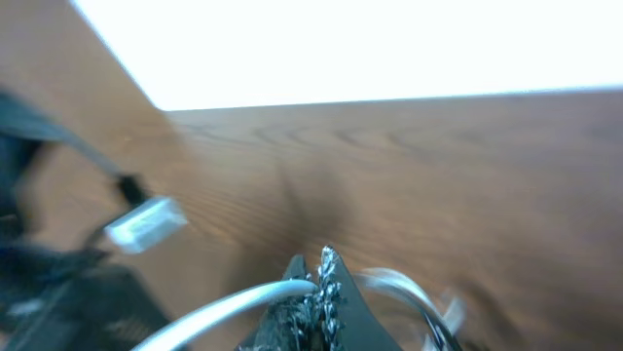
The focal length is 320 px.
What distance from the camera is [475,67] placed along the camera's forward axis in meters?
0.457

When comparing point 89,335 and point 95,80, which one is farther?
point 95,80

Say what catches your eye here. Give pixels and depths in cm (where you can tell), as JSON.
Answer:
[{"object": "white plug", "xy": [144, 223], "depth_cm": 21.7}, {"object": "white cable", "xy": [219, 311]}]

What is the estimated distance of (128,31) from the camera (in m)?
0.793

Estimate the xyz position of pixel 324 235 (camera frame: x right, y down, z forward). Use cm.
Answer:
(2.0, 7.7, 39.6)

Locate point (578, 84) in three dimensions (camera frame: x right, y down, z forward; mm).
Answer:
(353, -117, 408)

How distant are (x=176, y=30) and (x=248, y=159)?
36.6cm

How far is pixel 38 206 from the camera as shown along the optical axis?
0.764 meters

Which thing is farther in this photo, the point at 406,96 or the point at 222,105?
the point at 222,105

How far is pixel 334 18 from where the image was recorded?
510 mm

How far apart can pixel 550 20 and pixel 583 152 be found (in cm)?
16.5

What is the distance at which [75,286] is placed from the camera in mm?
186

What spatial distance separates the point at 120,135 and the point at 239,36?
519 mm

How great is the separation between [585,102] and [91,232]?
825 mm

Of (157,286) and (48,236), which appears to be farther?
(48,236)

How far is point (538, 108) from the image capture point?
41.8cm

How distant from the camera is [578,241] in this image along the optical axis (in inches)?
11.19

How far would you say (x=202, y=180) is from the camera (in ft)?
1.967
